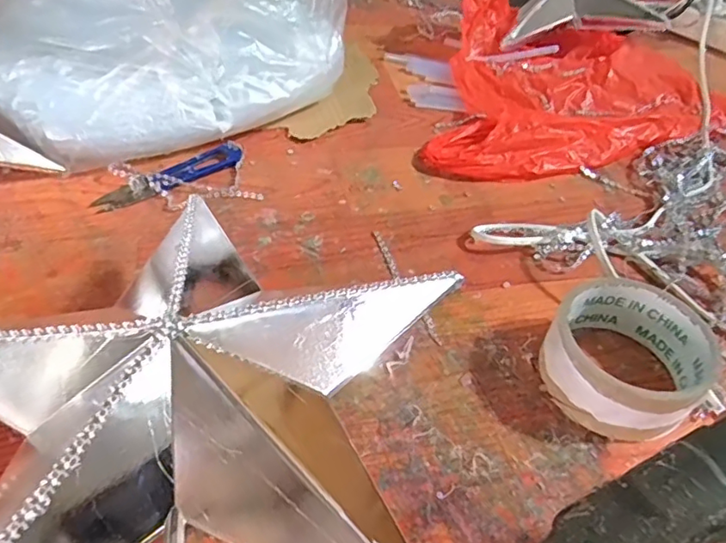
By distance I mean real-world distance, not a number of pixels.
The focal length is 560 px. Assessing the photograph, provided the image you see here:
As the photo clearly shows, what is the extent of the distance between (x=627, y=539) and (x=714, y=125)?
547 mm

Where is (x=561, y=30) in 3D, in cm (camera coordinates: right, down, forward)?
(25.4, -30.9, 72.1)

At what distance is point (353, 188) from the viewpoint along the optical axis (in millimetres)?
455

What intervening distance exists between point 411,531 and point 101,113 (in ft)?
1.206

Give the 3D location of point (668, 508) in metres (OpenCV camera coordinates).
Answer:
(0.079, 0.061, 0.146)

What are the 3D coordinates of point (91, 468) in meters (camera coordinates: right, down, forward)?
(-0.090, 0.066, 0.187)

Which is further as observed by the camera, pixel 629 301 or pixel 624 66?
pixel 624 66

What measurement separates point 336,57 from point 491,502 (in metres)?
0.398

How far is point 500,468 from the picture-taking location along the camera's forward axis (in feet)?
0.951

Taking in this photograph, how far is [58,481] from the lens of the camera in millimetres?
182

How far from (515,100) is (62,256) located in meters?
0.413

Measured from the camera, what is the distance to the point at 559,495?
0.922 feet

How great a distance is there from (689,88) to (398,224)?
1.314ft

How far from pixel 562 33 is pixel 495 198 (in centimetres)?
37.9

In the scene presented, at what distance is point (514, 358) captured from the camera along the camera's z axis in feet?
1.113

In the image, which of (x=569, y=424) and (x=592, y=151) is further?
(x=592, y=151)

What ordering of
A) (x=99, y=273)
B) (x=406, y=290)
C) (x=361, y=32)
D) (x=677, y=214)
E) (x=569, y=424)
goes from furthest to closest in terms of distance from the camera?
1. (x=361, y=32)
2. (x=677, y=214)
3. (x=99, y=273)
4. (x=569, y=424)
5. (x=406, y=290)

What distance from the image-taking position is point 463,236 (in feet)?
1.372

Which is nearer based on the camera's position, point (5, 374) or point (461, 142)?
point (5, 374)

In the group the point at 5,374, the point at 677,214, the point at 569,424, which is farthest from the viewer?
the point at 677,214

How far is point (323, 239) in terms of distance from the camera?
1.342ft

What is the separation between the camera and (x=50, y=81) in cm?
42.8

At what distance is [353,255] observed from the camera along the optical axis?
1.308 feet
